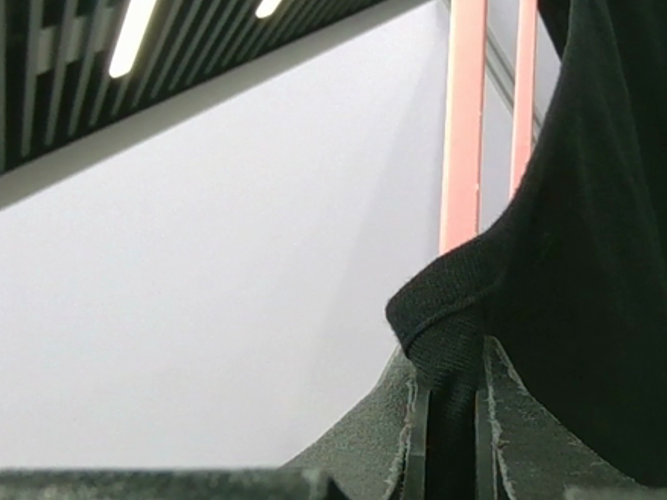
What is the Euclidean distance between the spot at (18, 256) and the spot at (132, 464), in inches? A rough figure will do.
10 in
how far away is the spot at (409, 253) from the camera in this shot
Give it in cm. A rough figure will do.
90 cm
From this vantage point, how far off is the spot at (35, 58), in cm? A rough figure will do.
232 cm
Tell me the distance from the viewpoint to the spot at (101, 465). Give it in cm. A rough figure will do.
72 cm
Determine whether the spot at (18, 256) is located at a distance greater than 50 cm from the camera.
Yes
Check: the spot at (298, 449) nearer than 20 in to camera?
No
